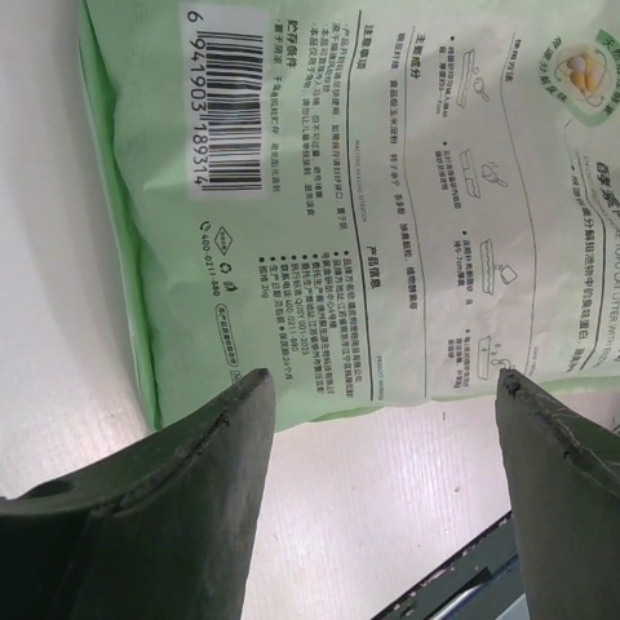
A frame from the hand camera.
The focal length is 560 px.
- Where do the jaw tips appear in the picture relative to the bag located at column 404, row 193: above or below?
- In the picture, the jaw tips are below the bag located at column 404, row 193.
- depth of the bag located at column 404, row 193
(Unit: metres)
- Its depth is about 0.254 m.
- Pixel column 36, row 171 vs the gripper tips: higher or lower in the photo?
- In the photo, pixel column 36, row 171 appears higher than the gripper tips.
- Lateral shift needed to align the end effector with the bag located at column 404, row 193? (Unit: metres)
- From here, 0.008 m to the right.
